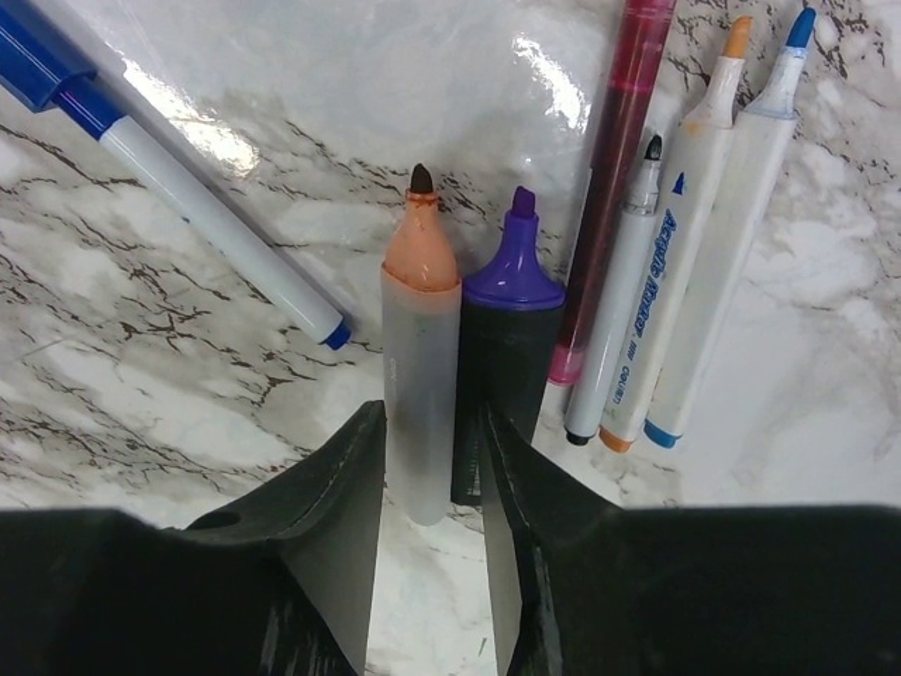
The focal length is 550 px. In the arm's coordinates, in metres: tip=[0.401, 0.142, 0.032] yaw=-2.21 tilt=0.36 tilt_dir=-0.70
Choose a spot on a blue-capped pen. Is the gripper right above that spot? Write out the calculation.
Blue-capped pen: pixel (45, 71)
Where the gripper would land: (431, 414)
Gap right in the image: about -0.074 m
Gap up in the image: about 0.085 m
Image right, in the arm's axes = (cos(yaw), sin(yaw)) = (cos(-2.21), sin(-2.21)) = (-0.597, -0.803)
Image up, in the arm's axes = (-sin(yaw), cos(yaw)) = (0.803, -0.597)
Move = gap right * image right + gap up * image up = -0.074 * (-0.597, -0.803) + 0.085 * (0.803, -0.597) = (0.112, 0.009) m
Target = tip + move = (0.401, 0.142) + (0.112, 0.009) = (0.513, 0.151) m
Length of the move = sqrt(0.112^2 + 0.009^2) = 0.112 m
Lined up (within 0.02 m)? 0.112 >= 0.02, so no
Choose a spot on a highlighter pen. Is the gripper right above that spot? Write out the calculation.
Highlighter pen: pixel (696, 162)
Where the gripper would land: (431, 414)
Gap right in the image: about 0.061 m
Gap up in the image: about 0.064 m
Image right, in the arm's axes = (cos(yaw), sin(yaw)) = (cos(-2.21), sin(-2.21)) = (-0.597, -0.803)
Image up, in the arm's axes = (-sin(yaw), cos(yaw)) = (0.803, -0.597)
Move = gap right * image right + gap up * image up = 0.061 * (-0.597, -0.803) + 0.064 * (0.803, -0.597) = (0.015, -0.087) m
Target = tip + move = (0.401, 0.142) + (0.015, -0.087) = (0.416, 0.055) m
Length of the move = sqrt(0.015^2 + (-0.087)^2) = 0.088 m
Lined up (within 0.02 m)? 0.088 >= 0.02, so no
